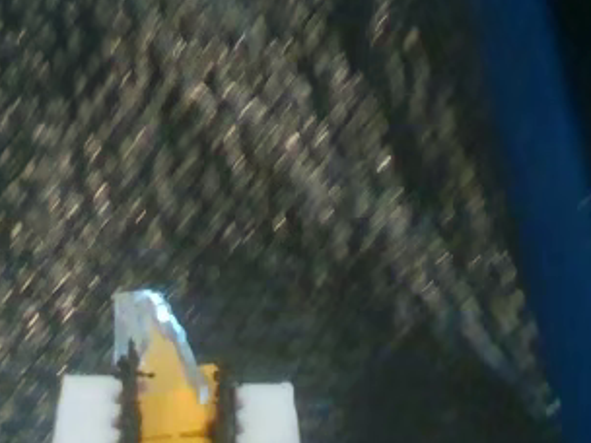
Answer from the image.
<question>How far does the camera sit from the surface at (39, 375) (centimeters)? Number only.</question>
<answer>39.8</answer>
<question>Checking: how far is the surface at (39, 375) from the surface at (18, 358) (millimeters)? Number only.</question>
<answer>9</answer>
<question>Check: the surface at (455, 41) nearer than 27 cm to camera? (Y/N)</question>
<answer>N.</answer>
